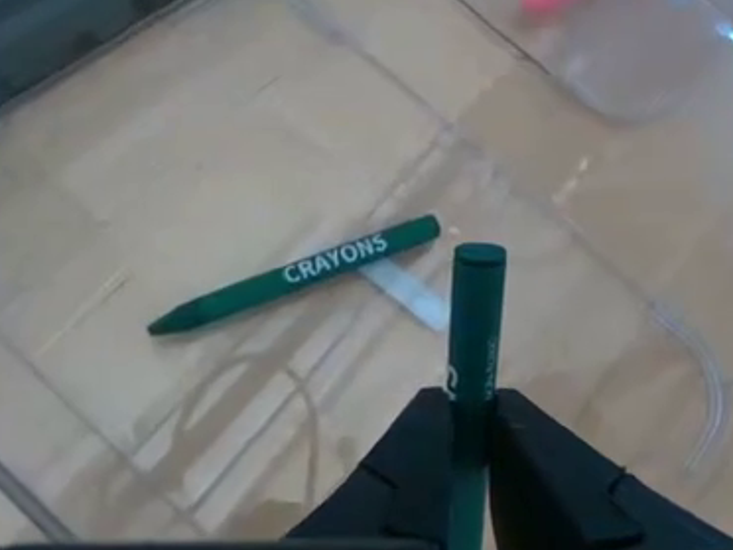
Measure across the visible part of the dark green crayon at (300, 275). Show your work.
Real size ≈ 9.1 cm
Edge pixels: (148, 332), (438, 224)
Size in the image = √((438 − 148)² + (332 − 224)²) = 309 px
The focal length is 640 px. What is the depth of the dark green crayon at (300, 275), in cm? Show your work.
Distance from the camera = focal length × real size ÷ size in the image = 640 × 9.1 ÷ 309 = 18.8 cm
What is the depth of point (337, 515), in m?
0.064
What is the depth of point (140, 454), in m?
0.167
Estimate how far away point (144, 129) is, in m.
0.199
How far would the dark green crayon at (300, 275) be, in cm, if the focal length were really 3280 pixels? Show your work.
Distance from the camera = focal length × real size ÷ size in the image = 3280 × 9.1 ÷ 309 = 96.6 cm
